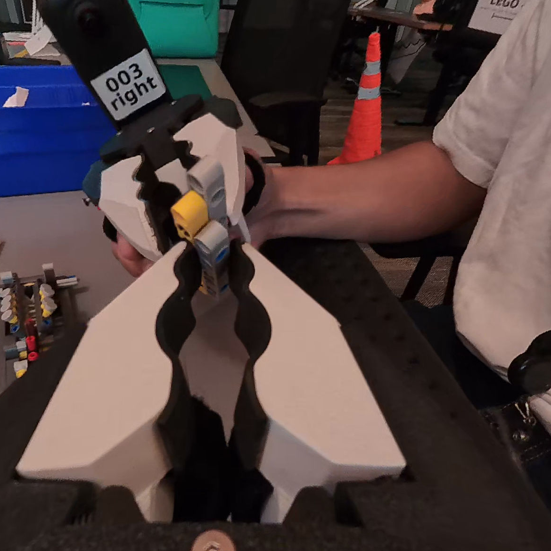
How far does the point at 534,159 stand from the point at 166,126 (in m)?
0.286

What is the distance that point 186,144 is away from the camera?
18.9 cm

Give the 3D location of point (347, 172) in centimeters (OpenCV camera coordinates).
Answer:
(6.4, -9.9, 38.6)

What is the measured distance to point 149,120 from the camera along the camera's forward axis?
232mm

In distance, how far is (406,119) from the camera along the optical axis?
135.56 inches

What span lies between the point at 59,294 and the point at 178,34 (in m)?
1.146

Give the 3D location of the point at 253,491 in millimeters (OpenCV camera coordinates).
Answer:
(-14, 121, 206)

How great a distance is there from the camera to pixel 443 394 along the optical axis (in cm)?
25.9

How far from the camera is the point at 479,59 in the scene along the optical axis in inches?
131.52

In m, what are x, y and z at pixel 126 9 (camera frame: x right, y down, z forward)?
(-0.084, -0.145, 0.204)

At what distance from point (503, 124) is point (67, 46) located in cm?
35.5

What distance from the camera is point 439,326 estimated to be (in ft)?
1.482

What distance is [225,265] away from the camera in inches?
5.16

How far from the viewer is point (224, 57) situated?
135.5 centimetres

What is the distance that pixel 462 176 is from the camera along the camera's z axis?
0.416 meters
